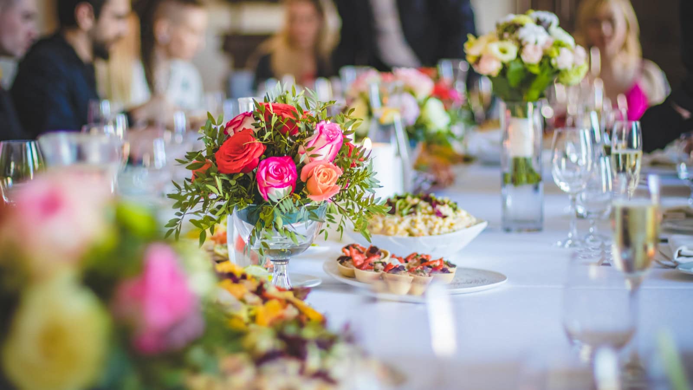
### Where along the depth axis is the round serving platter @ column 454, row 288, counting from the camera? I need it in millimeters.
1542 mm

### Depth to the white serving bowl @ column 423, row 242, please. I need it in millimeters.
1718 mm

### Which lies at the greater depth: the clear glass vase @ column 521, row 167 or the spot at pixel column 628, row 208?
The clear glass vase @ column 521, row 167

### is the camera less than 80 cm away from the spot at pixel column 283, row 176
No

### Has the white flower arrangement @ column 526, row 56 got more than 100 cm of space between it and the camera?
Yes

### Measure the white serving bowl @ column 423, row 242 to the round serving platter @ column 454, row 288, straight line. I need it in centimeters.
18.8 cm

